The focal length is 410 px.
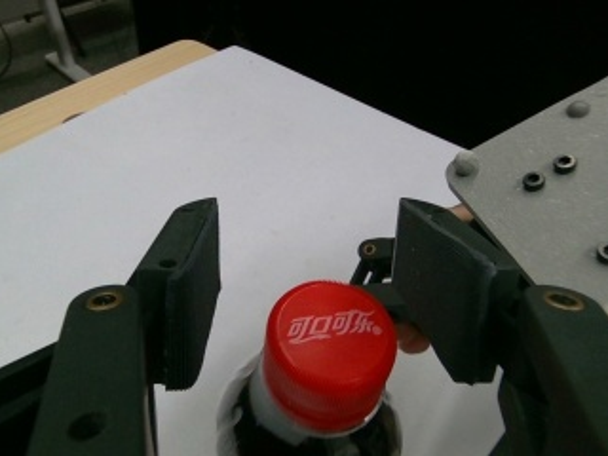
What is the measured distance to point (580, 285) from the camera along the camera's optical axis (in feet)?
0.303

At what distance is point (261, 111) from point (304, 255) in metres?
0.212

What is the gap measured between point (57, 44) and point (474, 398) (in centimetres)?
162.7

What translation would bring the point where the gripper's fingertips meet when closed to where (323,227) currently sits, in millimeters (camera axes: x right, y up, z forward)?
(14, 3, 268)

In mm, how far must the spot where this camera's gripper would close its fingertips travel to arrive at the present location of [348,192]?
306

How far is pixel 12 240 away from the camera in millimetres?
325

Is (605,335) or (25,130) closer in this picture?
(605,335)

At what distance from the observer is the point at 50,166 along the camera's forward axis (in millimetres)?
384

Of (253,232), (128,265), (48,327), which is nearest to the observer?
(48,327)

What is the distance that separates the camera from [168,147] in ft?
1.388

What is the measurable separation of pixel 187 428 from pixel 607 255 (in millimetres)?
247

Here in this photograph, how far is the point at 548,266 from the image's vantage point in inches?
3.79

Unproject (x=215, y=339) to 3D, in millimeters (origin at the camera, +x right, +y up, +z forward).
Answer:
(-65, -81, 297)

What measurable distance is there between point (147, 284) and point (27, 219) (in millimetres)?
337

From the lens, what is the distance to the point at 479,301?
0.263 ft

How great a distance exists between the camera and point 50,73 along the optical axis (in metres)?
1.470

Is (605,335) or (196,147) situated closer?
(605,335)

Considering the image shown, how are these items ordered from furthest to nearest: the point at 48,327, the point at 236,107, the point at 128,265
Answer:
1. the point at 236,107
2. the point at 128,265
3. the point at 48,327

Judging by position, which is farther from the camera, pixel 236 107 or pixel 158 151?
pixel 236 107

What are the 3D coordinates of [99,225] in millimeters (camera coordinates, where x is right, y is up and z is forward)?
(-178, 3, 348)

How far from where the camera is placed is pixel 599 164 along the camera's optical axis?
10.1 centimetres

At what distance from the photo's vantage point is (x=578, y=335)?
66 mm

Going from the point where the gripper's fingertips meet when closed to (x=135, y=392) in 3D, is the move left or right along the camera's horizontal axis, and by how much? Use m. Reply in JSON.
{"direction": "left", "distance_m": 0.025}

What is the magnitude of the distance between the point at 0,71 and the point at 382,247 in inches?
70.07

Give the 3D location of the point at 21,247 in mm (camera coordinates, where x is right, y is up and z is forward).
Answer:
(-231, -16, 322)

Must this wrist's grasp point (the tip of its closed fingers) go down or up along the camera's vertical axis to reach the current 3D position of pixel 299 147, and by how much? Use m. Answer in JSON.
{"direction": "up", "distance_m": 0.090}

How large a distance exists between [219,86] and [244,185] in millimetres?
177
